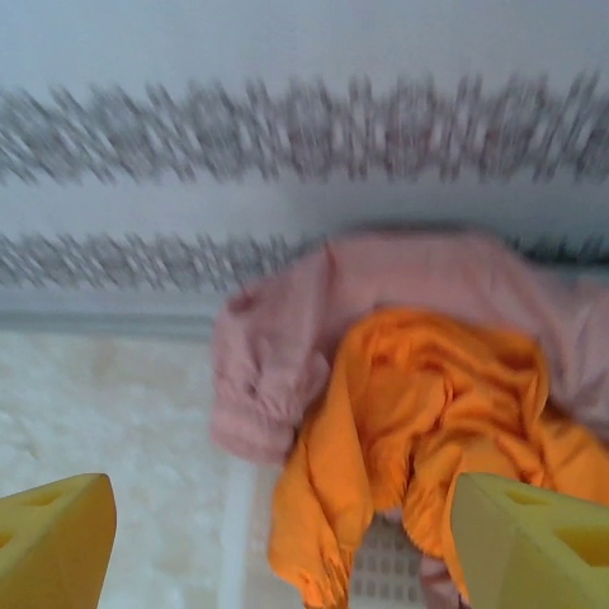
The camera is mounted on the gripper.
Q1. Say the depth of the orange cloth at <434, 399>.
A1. Estimated at 12.9 in.

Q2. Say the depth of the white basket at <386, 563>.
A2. Estimated at 14.0 in.

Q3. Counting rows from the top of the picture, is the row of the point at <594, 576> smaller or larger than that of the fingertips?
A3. The row number is larger for the point at <594, 576>.

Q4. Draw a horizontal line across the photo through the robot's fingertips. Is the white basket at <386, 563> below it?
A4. Yes.

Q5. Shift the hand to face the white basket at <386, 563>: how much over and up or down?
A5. Slide 3.0 in right and 9.7 in down.

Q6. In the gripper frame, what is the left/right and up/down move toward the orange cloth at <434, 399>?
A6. Move the gripper 4.0 in right and 4.8 in down.

